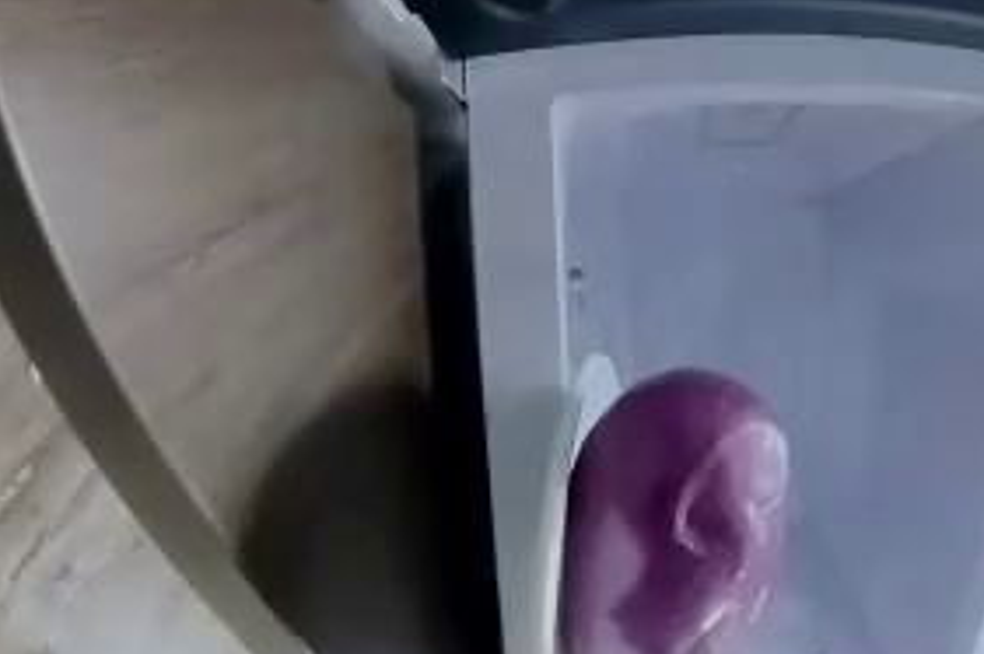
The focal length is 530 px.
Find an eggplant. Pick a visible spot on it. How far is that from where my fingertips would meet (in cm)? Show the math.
Where the fingertips would meet: pixel (588, 652), depth ~ 11.0 cm
Eggplant: pixel (667, 536), depth ~ 12.4 cm
Ahead = object depth - fingertip depth = 12.4 - 11.0 = 1.4 cm
Right of the fingertips ~ 2.0 cm
Down from the fingertips ~ -2.2 cm
Total distance = sqrt(ahead**2 + right**2 + down**2) = sqrt(1.4**2 + 2.0**2 + (-2.2)**2) = 3.3 cm
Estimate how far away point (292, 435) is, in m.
0.115
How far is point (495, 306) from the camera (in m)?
0.182
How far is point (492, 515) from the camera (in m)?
0.204
